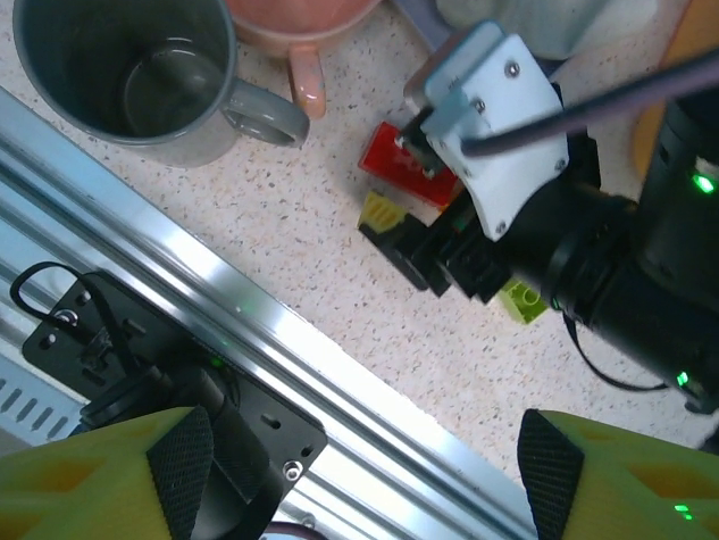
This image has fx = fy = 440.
From the lens, the surface at 410,459 is about 0.347 m away.
The depth of the surface at 342,139 is 0.302 m.
The straight-line distance between the surface at 3,266 and the surface at 607,80 is 0.441 m.
